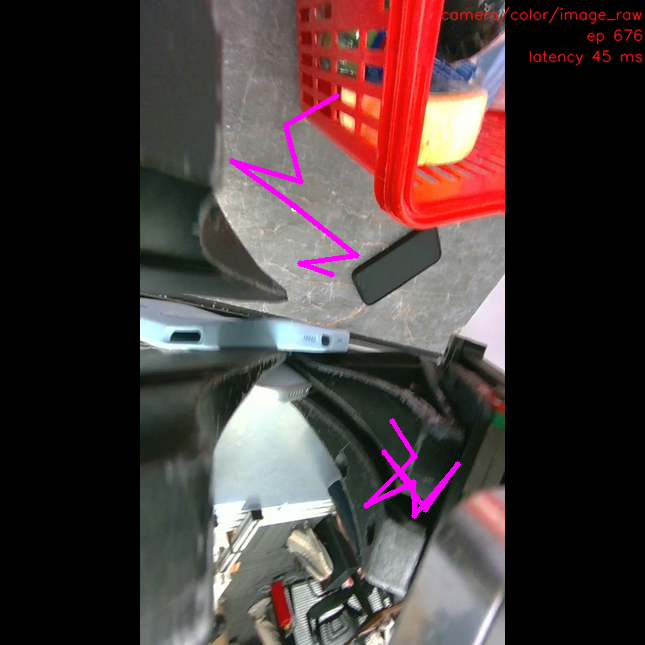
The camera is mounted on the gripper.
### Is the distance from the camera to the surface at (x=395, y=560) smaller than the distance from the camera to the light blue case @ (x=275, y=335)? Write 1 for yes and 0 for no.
1

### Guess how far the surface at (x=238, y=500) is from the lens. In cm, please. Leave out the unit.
74.0

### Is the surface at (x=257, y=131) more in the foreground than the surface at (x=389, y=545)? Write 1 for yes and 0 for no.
0

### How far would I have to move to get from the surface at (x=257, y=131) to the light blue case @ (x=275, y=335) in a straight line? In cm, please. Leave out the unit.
30.2

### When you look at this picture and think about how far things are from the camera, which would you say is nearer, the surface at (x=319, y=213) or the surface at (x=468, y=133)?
surface at (x=468, y=133)

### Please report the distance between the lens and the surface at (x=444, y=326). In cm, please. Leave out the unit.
67.2

